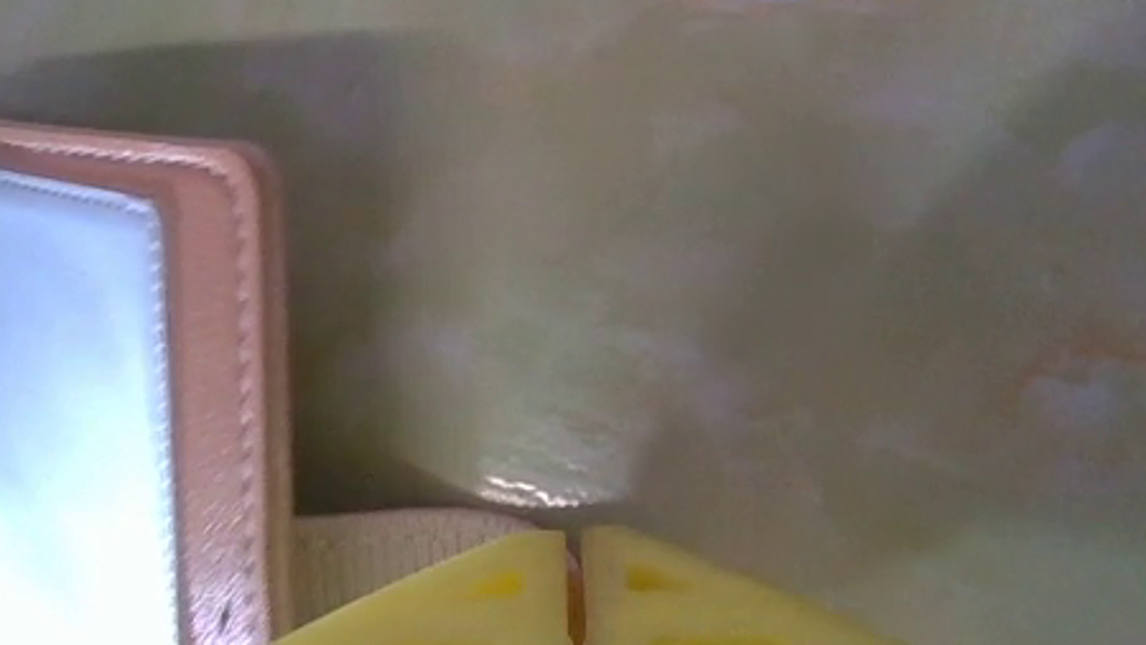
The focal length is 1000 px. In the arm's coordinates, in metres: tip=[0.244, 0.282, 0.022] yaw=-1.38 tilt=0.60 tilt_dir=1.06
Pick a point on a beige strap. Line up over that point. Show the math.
Beige strap: at (383, 557)
Going straight down, the gripper lands at: (615, 539)
Gap right in the image ≈ -0.025 m
Gap up in the image ≈ -0.004 m
Image right, in the arm's axes = (cos(yaw), sin(yaw)) = (cos(-1.38), sin(-1.38)) = (0.190, -0.982)
Image up, in the arm's axes = (-sin(yaw), cos(yaw)) = (0.982, 0.190)
Move = gap right × image right + gap up × image up = -0.025 × (0.190, -0.982) + (-0.004) × (0.982, 0.190) = (-0.009, 0.024) m
Goal = tip + move = (0.244, 0.282) + (-0.009, 0.024) = (0.235, 0.306) m
Length of the move = √((-0.009)² + 0.024²) = 0.026 m
Already lined up (within 0.02 m)? 0.026 ≥ 0.02, so no
